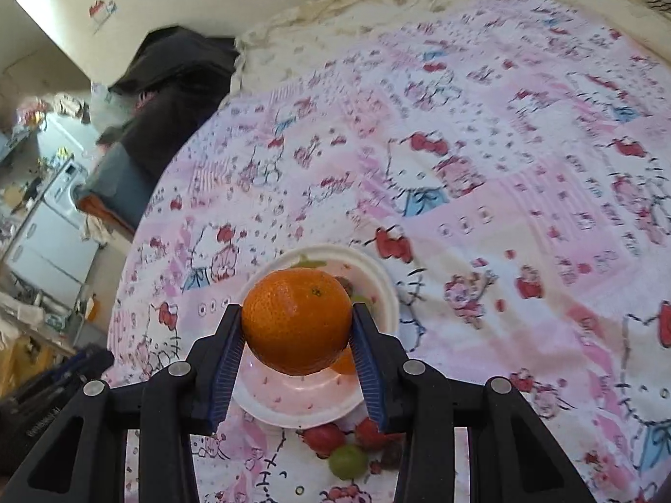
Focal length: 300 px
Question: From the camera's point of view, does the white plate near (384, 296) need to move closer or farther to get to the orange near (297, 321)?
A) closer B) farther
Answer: A

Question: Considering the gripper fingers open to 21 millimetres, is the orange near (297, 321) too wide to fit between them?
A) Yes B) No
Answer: A

